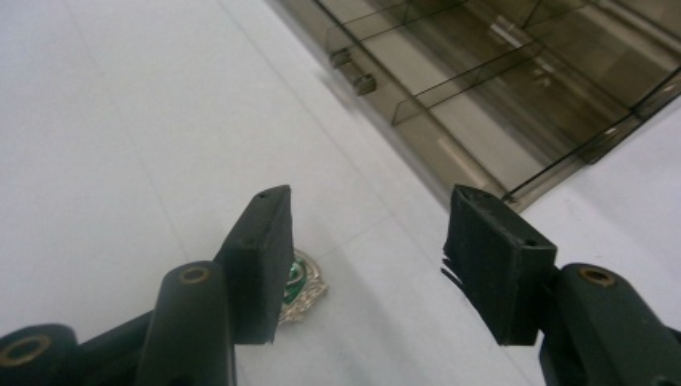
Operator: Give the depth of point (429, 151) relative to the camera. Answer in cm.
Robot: 18.1 cm
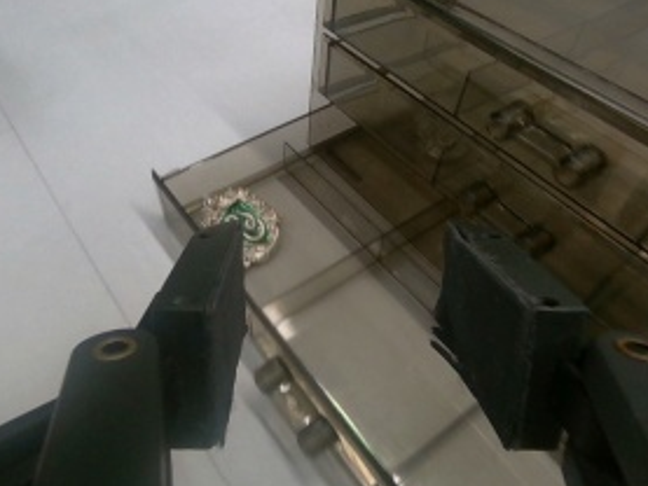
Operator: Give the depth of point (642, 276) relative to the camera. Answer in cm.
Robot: 15.2 cm
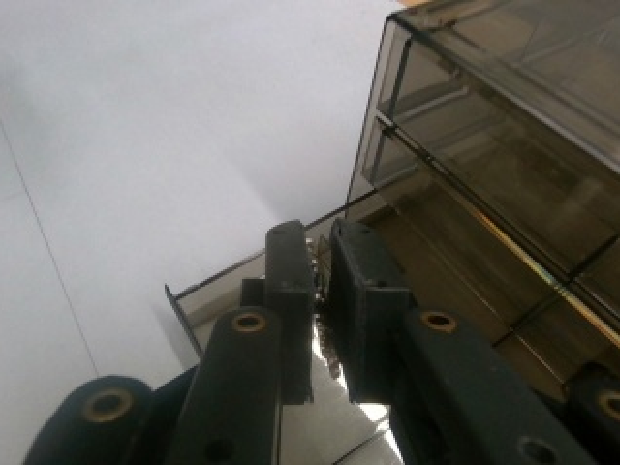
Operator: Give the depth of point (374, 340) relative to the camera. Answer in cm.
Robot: 7.7 cm
